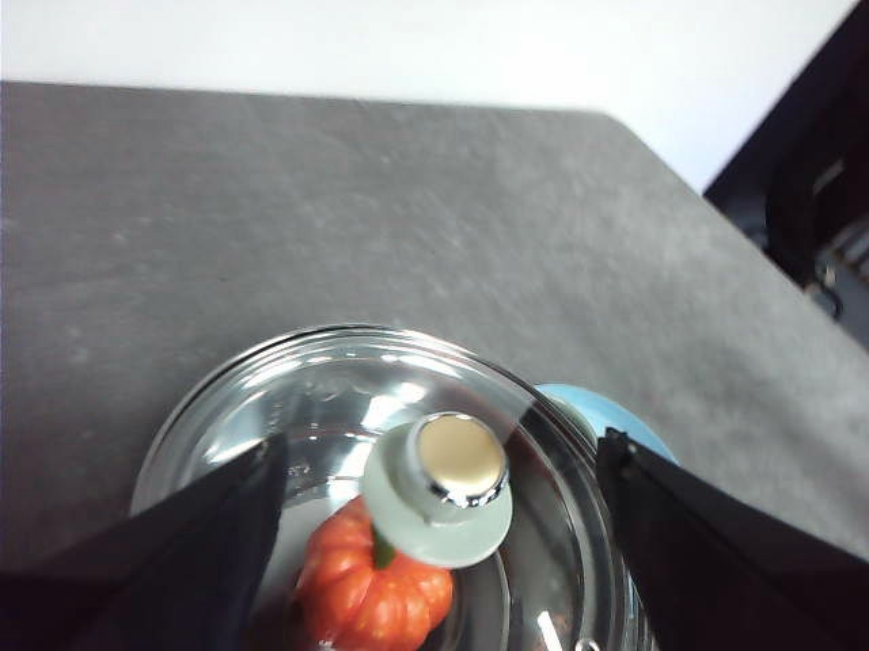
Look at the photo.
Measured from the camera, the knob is 9.5 inches away.
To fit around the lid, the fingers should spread 2.3 inches.
